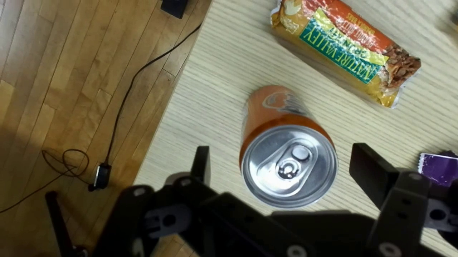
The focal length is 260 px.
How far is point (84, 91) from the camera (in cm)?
103.2
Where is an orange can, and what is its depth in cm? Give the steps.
Pixel: (288, 156)
Edges: (244, 179), (316, 121)
Apparent size = √((316 − 244)² + (179 − 121)²) = 92 px
Real size ≈ 5.2 cm
Depth = focal length × real size ÷ apparent size = 260 × 5.2 ÷ 92 = 14.7 cm
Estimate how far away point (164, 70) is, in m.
0.978
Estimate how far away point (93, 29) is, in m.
0.955
